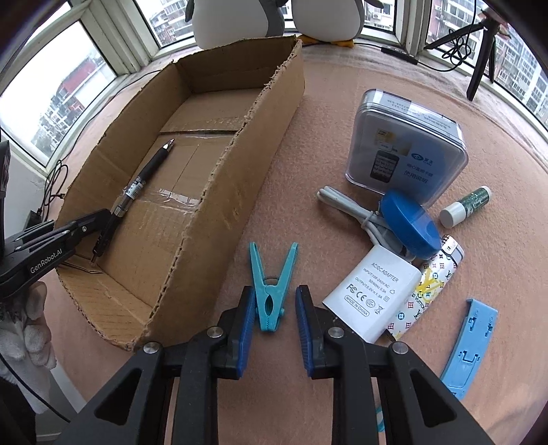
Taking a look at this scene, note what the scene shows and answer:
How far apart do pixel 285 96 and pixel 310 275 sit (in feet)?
0.410

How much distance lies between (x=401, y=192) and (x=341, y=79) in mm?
181

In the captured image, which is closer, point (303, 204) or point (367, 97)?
point (367, 97)

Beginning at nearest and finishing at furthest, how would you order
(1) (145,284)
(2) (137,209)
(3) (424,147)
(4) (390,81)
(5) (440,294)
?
(3) (424,147), (5) (440,294), (1) (145,284), (2) (137,209), (4) (390,81)

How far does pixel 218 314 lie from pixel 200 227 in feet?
0.238

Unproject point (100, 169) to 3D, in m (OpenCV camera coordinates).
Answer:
(-0.175, -0.068, 0.150)

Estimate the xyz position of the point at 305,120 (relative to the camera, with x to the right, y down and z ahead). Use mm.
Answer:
(28, -109, 175)

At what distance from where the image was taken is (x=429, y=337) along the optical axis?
0.331ft

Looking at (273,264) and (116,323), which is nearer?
(116,323)

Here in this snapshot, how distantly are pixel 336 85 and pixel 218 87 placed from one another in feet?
0.470

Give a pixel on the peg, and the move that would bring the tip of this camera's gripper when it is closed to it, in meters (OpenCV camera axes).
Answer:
(272, 286), offset (-0.003, -0.008, -0.010)

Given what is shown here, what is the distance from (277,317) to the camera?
0.114 m

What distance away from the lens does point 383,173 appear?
4.75 inches

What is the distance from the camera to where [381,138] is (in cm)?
9.7

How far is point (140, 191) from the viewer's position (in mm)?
175

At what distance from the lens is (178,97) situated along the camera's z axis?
0.678 ft

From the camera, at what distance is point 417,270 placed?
9.1cm

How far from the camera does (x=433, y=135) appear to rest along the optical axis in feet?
0.250
